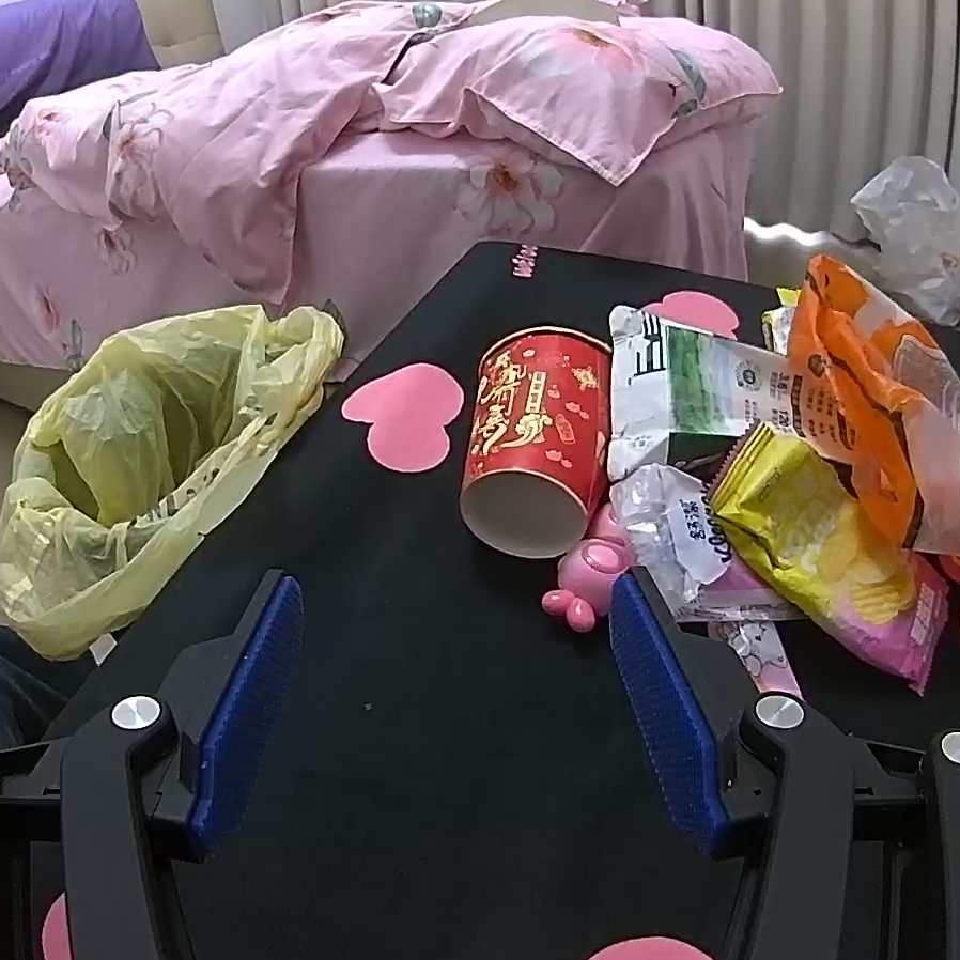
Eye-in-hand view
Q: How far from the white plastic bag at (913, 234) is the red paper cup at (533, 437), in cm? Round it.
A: Roughly 175 centimetres.
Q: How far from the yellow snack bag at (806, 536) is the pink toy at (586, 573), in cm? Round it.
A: Roughly 9 centimetres.
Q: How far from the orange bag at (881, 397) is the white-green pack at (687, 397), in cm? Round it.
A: Roughly 8 centimetres.
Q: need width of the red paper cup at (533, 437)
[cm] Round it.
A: Maybe 5 centimetres.
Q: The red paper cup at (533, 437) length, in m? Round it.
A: I'd put the red paper cup at (533, 437) at 0.10 metres.
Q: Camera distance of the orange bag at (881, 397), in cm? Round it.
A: It's about 20 centimetres away.
